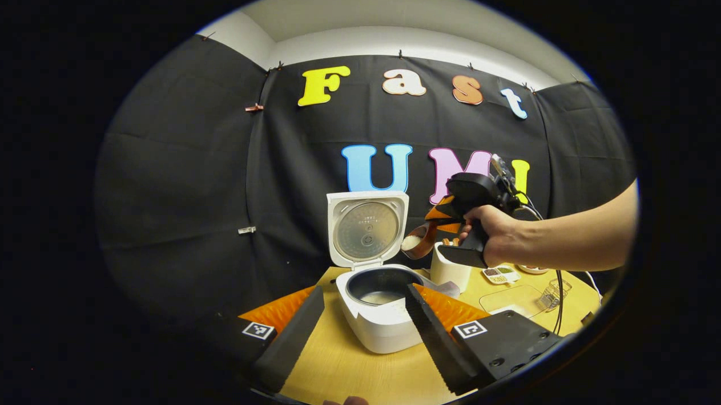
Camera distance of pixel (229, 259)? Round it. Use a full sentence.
The camera's distance to pixel (229, 259) comes out to 26in.

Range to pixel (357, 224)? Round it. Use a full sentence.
The distance from the camera to pixel (357, 224) is 19in.

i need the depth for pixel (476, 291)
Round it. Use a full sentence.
In this image, the depth of pixel (476, 291) is roughly 19in.

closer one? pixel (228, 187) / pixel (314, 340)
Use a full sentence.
Comparing how far pixel (228, 187) and pixel (314, 340) are from the camera, the nearer is pixel (314, 340).

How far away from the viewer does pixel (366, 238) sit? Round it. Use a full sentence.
The range from the camera to pixel (366, 238) is 21in.

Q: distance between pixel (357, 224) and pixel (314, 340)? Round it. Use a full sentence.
Going straight from pixel (357, 224) to pixel (314, 340) covers 15in.

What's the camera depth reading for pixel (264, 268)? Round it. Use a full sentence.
From where the picture was taken, pixel (264, 268) is about 33in away.

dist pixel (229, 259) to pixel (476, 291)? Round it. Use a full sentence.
The vector from pixel (229, 259) to pixel (476, 291) has a length of 41in.

